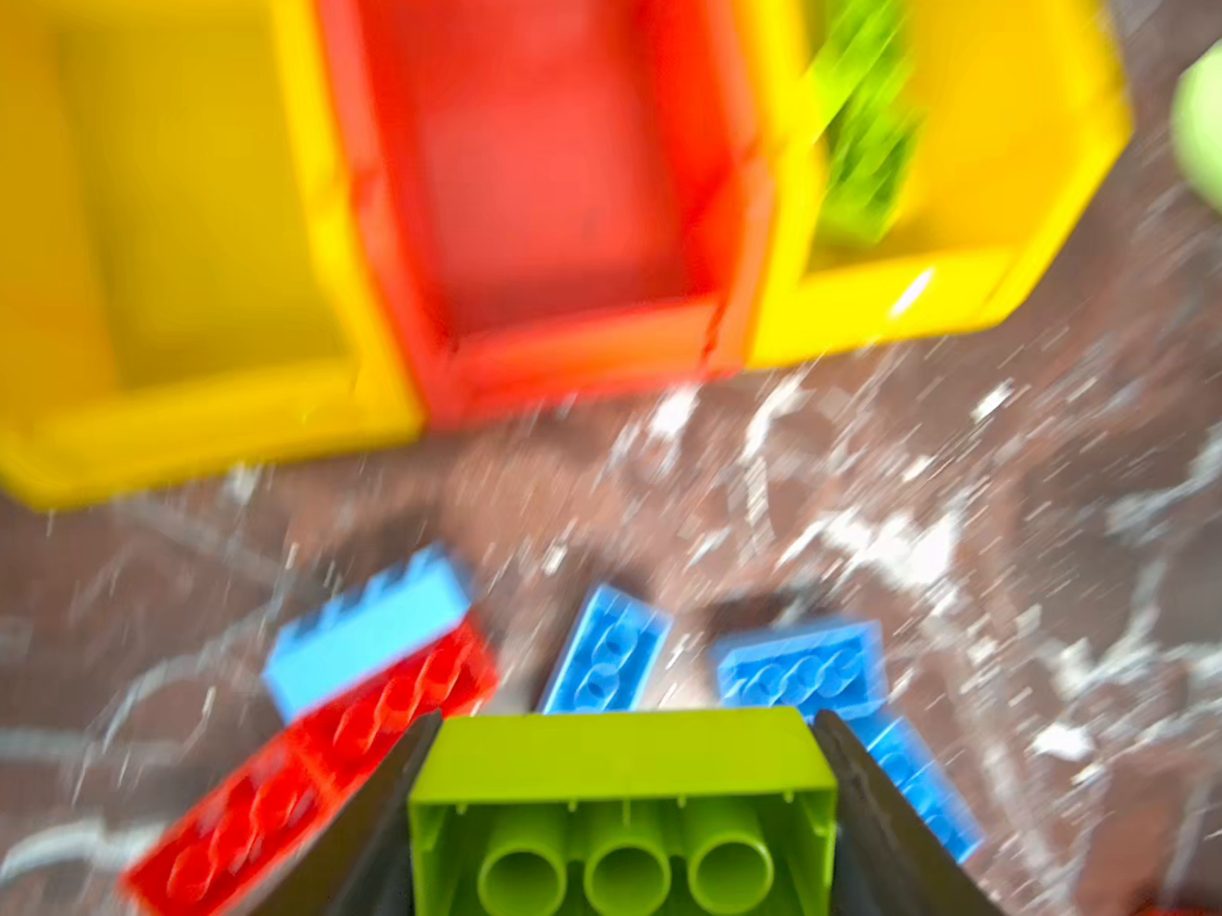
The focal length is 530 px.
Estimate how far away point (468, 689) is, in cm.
19.5
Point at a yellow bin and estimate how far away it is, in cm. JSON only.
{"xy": [135, 330], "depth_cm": 19.6}
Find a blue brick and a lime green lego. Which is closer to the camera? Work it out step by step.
Blue brick: pixel (608, 658), depth ≈ 20.4 cm
Lime green lego: pixel (649, 813), depth ≈ 7.3 cm
Compare the depths: 7.3 < 20.4
Answer: lime green lego
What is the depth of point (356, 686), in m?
0.188
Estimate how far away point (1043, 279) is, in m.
0.261
